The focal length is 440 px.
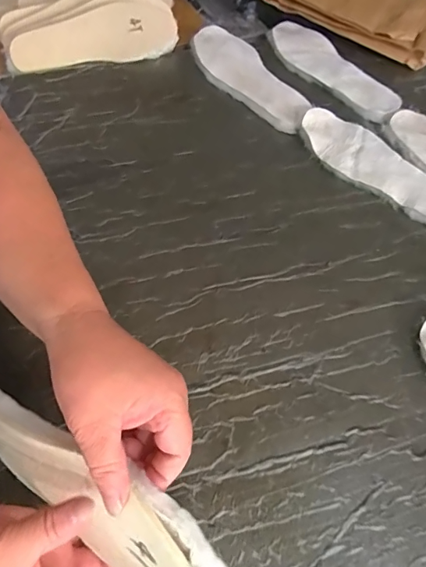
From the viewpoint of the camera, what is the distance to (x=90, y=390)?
255 mm

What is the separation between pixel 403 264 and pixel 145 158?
0.354 metres

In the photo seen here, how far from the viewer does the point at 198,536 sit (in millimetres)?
254

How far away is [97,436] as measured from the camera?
253mm

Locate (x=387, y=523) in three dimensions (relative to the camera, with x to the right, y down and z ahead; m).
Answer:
(0.141, 0.194, 0.371)

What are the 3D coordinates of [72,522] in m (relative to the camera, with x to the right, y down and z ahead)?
(-0.083, 0.141, 0.261)

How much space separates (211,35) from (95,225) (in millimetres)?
425

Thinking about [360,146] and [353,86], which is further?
[353,86]

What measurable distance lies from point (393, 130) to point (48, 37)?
549 millimetres

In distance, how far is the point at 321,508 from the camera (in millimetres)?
374

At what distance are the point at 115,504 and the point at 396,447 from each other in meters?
0.264

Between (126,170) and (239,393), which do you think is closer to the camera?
(239,393)

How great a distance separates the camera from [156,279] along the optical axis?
0.484 m

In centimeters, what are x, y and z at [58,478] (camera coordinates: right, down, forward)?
(-10.9, 13.6, 30.8)

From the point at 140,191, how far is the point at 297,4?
0.428m

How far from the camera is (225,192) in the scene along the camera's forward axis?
55.9cm

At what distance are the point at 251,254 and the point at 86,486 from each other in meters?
0.303

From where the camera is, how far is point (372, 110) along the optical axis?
633mm

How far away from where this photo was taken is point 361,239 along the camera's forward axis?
524mm

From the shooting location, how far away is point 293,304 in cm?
47.4

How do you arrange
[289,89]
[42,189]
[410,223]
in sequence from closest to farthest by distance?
[42,189] → [410,223] → [289,89]

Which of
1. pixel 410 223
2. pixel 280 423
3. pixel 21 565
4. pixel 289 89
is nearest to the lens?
pixel 21 565
